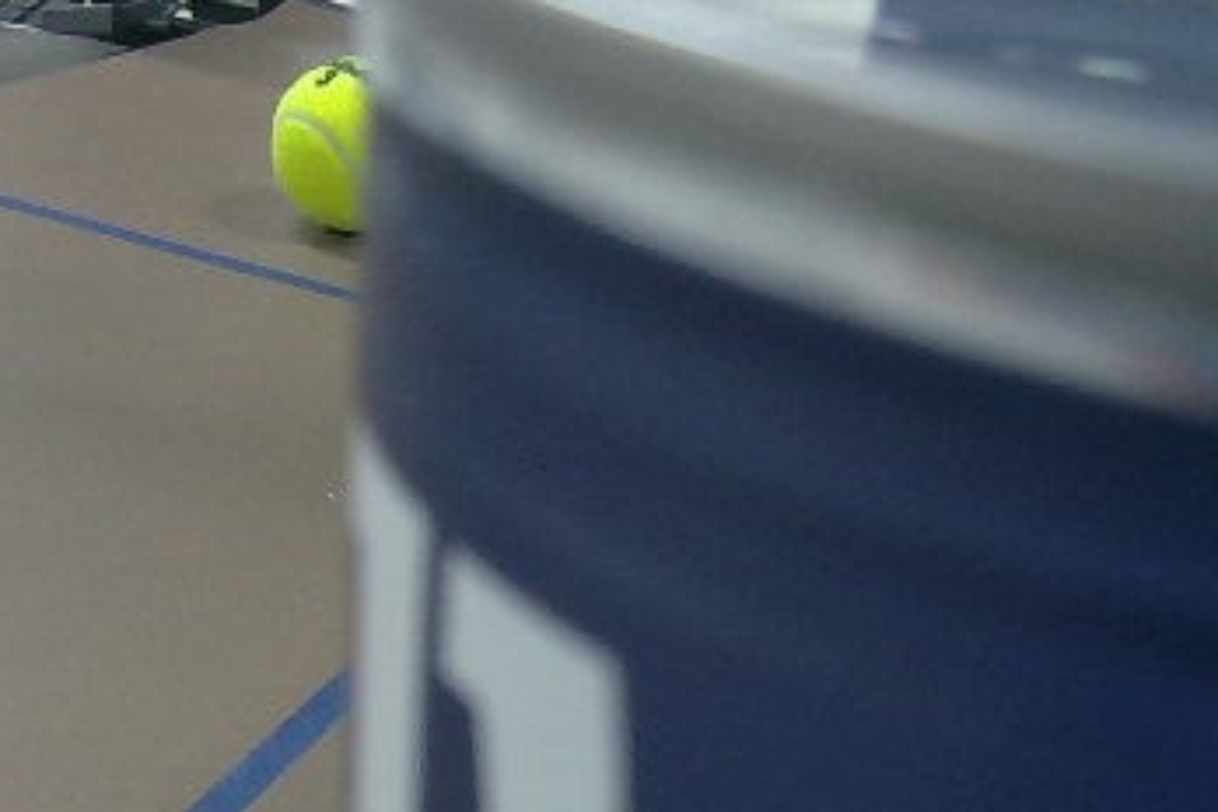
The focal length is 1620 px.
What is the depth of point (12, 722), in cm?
36.2
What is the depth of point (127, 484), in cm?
46.1
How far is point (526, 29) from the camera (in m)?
0.152
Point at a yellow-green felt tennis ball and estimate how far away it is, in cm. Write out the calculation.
Pixel: (316, 141)
Opposite edges: (320, 68), (320, 225)
Size in the image = 225 - 68 = 157 px
Actual size ≈ 5.9 cm
Distance = focal length * actual size / size in the image = 1620 * 5.9 / 157 = 60.9 cm
